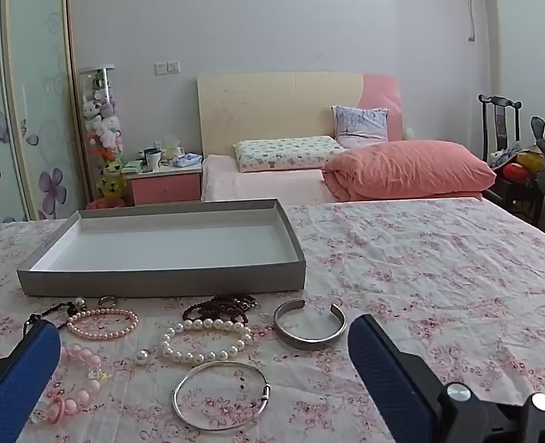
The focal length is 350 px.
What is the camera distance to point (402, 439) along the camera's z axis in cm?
7.1

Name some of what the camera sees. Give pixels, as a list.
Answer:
- silver bangle (222, 395)

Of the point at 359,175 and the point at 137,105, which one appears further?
the point at 137,105

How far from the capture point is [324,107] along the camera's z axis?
7.698ft

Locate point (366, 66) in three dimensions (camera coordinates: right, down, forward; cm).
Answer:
(74.7, -114.4, 237.5)

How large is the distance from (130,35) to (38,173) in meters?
1.177

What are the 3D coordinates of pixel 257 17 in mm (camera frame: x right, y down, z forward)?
(-46, -1416, 2131)

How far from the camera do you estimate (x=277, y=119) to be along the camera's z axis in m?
2.321

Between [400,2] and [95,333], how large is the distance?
2936mm

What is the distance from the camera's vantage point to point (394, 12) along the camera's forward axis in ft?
7.400

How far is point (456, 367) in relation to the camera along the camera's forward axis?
24.6 cm

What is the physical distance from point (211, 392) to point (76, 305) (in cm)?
18.7

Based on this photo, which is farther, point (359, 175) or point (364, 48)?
point (364, 48)

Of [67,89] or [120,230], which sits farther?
[67,89]

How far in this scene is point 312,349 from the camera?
280 mm

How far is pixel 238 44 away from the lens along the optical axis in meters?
2.180

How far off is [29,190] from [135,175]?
70.4 cm

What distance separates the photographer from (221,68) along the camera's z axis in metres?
2.221
